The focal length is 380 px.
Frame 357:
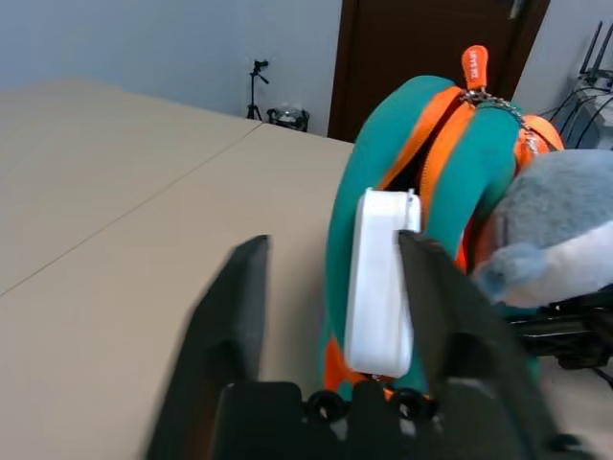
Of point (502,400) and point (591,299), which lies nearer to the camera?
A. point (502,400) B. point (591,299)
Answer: A. point (502,400)
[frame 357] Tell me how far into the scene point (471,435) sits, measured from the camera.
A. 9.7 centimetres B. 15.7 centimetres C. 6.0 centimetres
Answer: C. 6.0 centimetres
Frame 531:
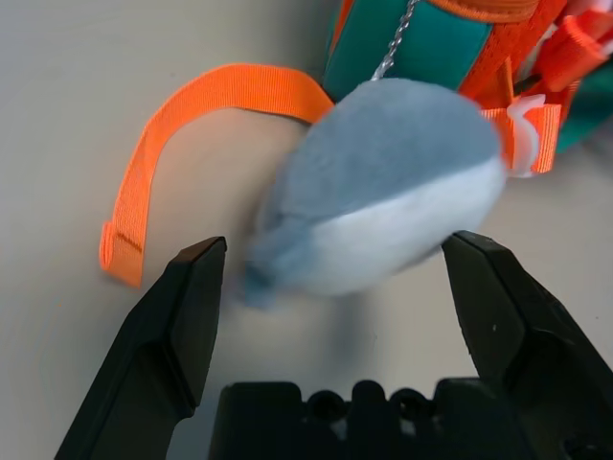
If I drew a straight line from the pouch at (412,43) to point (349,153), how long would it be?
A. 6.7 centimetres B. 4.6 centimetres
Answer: A. 6.7 centimetres
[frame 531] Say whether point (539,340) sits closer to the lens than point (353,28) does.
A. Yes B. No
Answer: A. Yes
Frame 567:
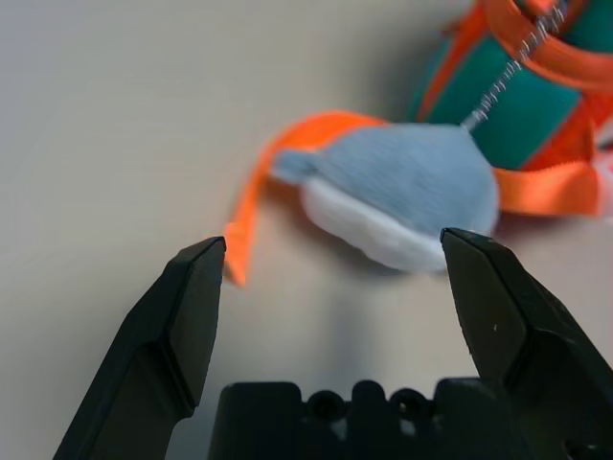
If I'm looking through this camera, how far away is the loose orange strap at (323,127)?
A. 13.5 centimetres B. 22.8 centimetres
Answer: B. 22.8 centimetres
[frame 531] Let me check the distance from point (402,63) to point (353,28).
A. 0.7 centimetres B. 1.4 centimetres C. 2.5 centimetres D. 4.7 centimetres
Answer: C. 2.5 centimetres
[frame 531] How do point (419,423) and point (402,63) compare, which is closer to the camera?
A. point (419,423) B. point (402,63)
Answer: A. point (419,423)
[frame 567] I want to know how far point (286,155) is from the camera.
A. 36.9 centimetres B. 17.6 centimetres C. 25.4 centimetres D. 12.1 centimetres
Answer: B. 17.6 centimetres
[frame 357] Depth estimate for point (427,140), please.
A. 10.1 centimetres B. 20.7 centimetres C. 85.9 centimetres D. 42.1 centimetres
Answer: B. 20.7 centimetres
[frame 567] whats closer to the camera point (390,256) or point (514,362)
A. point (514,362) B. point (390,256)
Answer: A. point (514,362)
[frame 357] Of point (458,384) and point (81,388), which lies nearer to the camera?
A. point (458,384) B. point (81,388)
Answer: A. point (458,384)
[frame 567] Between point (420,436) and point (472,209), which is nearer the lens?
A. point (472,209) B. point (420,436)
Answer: B. point (420,436)
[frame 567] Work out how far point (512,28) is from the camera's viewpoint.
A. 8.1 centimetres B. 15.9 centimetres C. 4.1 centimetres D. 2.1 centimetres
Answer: B. 15.9 centimetres
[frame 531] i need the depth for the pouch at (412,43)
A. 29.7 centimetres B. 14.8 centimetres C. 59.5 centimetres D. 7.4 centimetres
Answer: B. 14.8 centimetres
